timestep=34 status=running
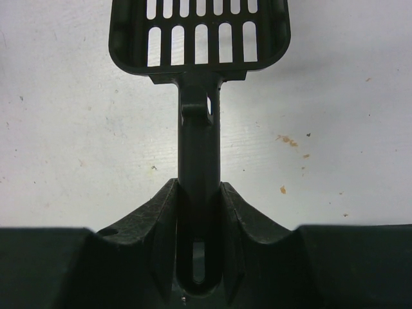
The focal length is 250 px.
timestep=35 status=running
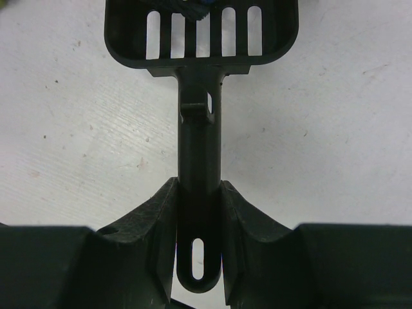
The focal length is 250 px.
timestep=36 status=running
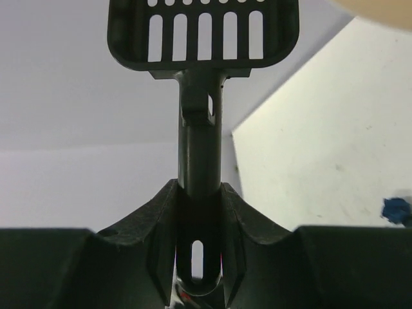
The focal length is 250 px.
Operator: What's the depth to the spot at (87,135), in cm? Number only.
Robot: 84.0
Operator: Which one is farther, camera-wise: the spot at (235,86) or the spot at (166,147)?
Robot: spot at (166,147)
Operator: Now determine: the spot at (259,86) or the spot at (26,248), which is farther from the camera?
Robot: spot at (259,86)
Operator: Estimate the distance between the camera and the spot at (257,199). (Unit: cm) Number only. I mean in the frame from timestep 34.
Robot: 31.0
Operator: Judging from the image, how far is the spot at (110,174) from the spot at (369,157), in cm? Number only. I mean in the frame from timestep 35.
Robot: 23.9
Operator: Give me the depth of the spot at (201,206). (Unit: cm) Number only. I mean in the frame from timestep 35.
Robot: 12.5
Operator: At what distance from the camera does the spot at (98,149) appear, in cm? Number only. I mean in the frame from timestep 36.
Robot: 93.1
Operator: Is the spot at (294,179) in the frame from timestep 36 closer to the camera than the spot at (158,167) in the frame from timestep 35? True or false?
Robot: false
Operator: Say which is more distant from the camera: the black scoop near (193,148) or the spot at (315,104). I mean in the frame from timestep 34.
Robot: spot at (315,104)
